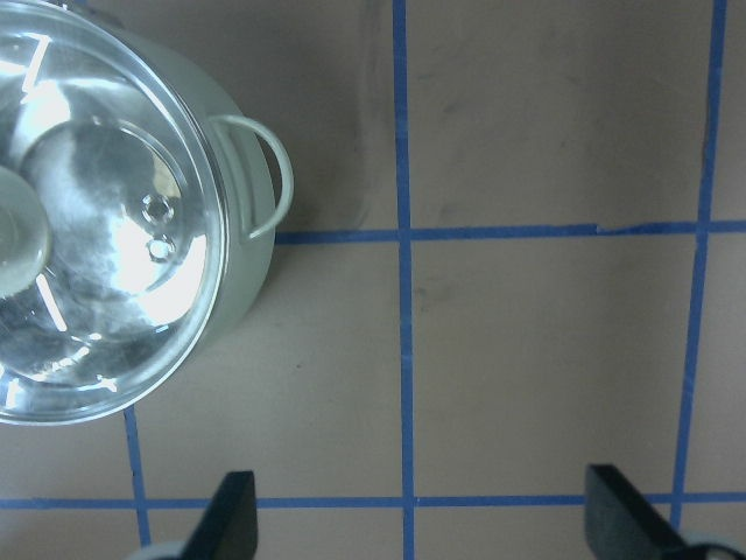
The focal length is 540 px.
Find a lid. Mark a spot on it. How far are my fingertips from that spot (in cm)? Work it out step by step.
Where the fingertips would meet: pixel (416, 479), depth ≈ 16.0 cm
Lid: pixel (112, 228), depth ≈ 35.1 cm
Ahead = object depth - fingertip depth = 35.1 - 16.0 = 19.1 cm
Right of the fingertips ≈ -18.5 cm
Down from the fingertips ≈ -9.2 cm
Distance = sqrt(ahead^2 + right^2 + down^2) = sqrt(19.1^2 + (-18.5)^2 + (-9.2)^2) = 28.1 cm
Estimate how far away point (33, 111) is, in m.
0.339
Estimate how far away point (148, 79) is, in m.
0.286
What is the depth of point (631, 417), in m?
0.462
